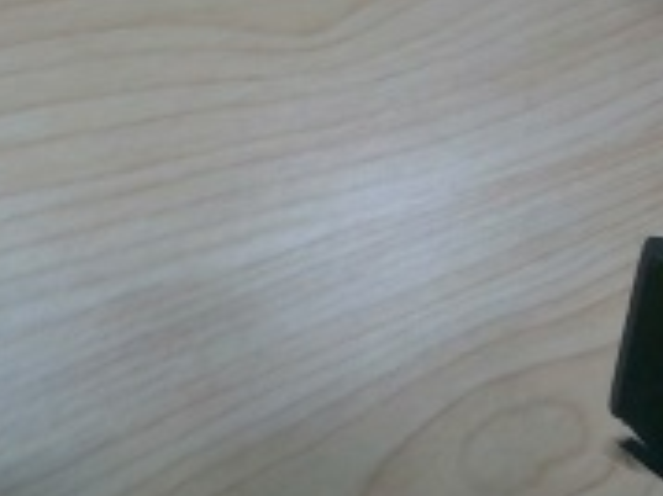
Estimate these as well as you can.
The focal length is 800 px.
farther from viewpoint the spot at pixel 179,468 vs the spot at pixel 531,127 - The spot at pixel 531,127.
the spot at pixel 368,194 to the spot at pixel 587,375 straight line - 49 mm.
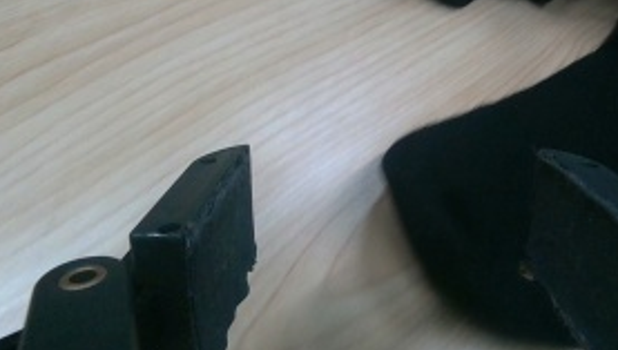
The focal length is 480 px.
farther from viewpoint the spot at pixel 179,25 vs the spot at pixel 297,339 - The spot at pixel 179,25.
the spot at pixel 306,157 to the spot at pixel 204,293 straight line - 86 mm.
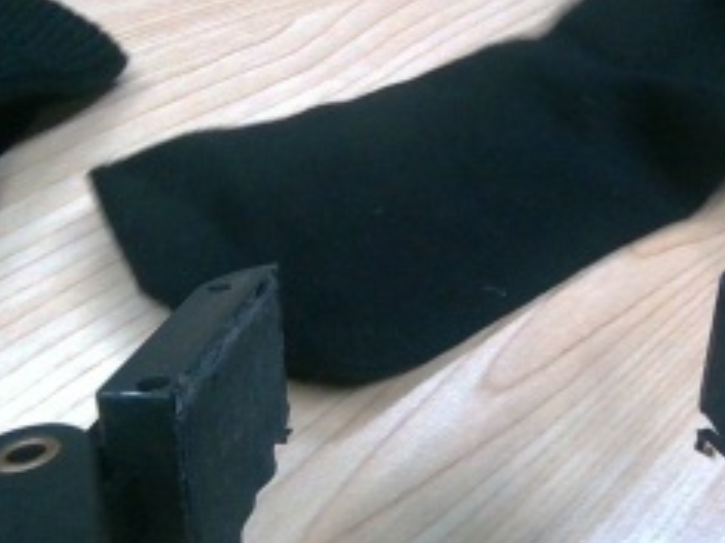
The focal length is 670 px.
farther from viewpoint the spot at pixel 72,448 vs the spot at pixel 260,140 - The spot at pixel 260,140.
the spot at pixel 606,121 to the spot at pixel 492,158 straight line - 39 mm.
